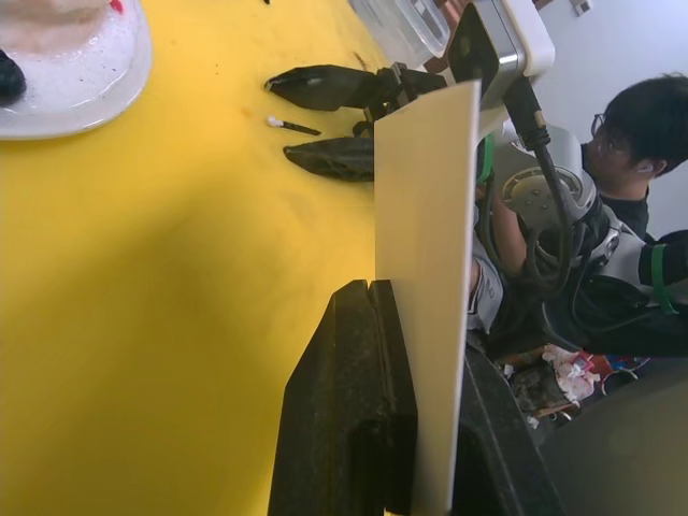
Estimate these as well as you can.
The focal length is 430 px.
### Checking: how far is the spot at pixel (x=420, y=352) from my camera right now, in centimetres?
6.0 centimetres

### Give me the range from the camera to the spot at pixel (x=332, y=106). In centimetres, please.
24.8 centimetres

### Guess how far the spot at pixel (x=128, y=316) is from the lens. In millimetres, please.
111 millimetres

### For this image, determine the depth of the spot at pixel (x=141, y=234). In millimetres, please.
125 millimetres

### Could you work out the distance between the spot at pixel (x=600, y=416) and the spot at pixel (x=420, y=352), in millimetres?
257 millimetres

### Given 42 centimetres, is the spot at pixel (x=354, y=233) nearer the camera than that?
Yes

